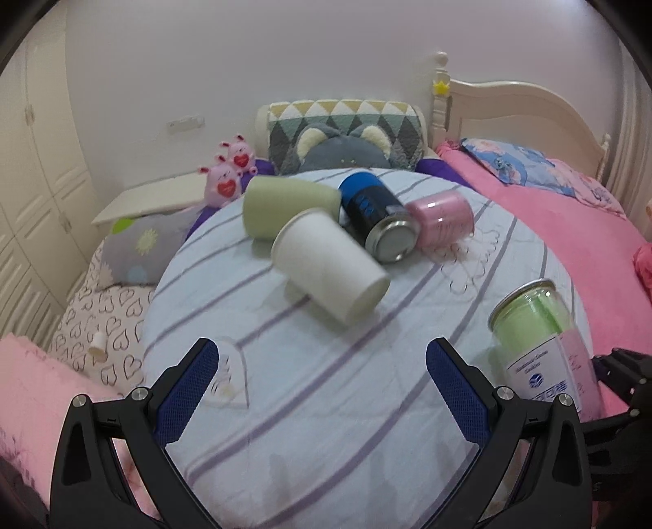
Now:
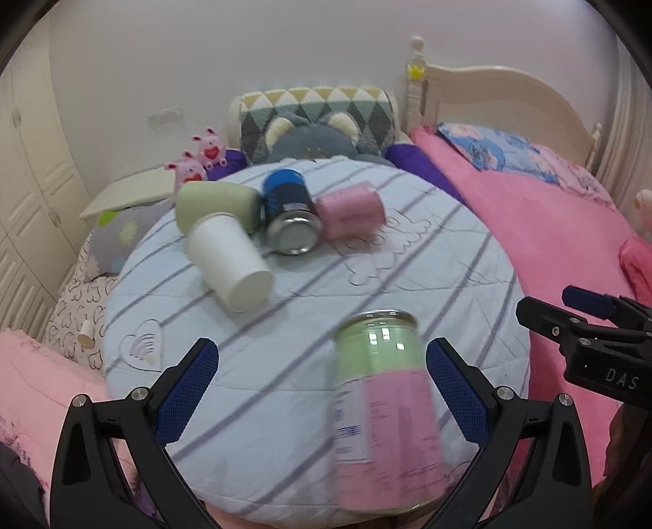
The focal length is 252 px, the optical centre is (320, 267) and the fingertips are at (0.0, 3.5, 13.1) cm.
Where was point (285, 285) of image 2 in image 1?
[390, 295]
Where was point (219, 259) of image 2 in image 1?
[329, 261]
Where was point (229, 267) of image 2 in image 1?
[345, 271]
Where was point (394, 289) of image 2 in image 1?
[490, 296]
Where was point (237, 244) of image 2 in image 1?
[348, 245]
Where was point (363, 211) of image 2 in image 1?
[457, 218]
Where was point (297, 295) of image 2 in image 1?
[404, 306]
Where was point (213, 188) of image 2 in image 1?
[288, 186]
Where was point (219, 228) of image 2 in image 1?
[323, 226]
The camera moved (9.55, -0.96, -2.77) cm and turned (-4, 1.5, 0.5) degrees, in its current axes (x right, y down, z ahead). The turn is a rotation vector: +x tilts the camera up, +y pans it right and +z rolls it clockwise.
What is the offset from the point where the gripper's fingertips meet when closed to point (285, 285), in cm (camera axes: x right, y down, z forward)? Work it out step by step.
Same point in image 1: (390, 295)
Lens distortion: small
With the camera's turn undone = (390, 295) rotated by (4, -1.5, -0.5) degrees = (383, 277)
Parallax in x = 383 - 285 = 98 px
Pixels from centre = 383 - 320 = 63 px
Depth = (focal length * move right - pixels from centre * move ahead) / parallax = (252 * 9.55 - 63 * (-2.77)) / 98 = (2406.6 - (-174.51)) / 98 = 2581.11 / 98 = 26.3 cm
Right of the camera = (x - centre x) * depth / focal length = (285 - 320) * 26.3 / 252 = -3.7 cm
Down from the camera = (y - centre y) * depth / focal length = (285 - 267) * 26.3 / 252 = 1.9 cm
From the fingertips = (right, down, depth) - fingertips = (-3.7, 1.9, 26.3) - (0.0, 3.5, 13.1) = (-3.7, -1.6, 13.2) cm
Between the fingers? no
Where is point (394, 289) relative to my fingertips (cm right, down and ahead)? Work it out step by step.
Same point in image 1: (490, 296)
Lens distortion: too large to triangulate
Depth ≈ 25.2 cm
Right of the camera ≈ 7.7 cm
Down from the camera ≈ 2.2 cm
From the fingertips = (right, down, depth) - fingertips = (7.7, 2.2, 25.2) - (0.0, 3.5, 13.1) = (7.7, -1.3, 12.1) cm
Between the fingers? no
